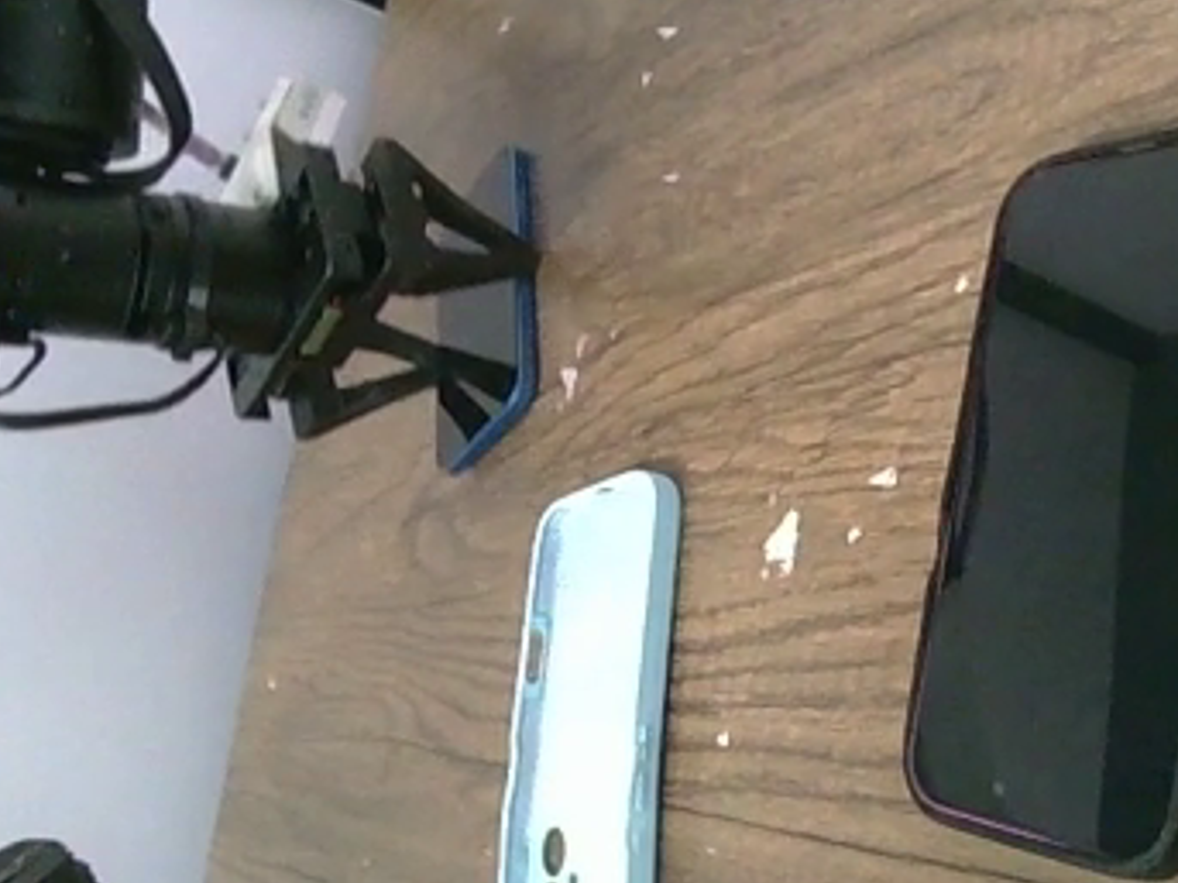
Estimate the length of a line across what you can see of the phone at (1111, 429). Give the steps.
True size ≈ 14.9 cm
Edge pixels: (1049, 853), (1155, 139)
Size in the image = √((1155 - 1049)² + (853 - 139)²) = 722 px
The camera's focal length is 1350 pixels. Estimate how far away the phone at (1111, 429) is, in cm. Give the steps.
Depth = focal length · true size / size in the image = 1350 · 14.9 / 722 = 27.9 cm
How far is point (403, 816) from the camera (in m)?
0.55
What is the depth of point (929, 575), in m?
0.33
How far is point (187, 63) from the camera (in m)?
0.86
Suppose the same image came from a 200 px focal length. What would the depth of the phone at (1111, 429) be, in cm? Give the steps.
Depth = focal length · true size / size in the image = 200 · 14.9 / 722 = 4.1 cm
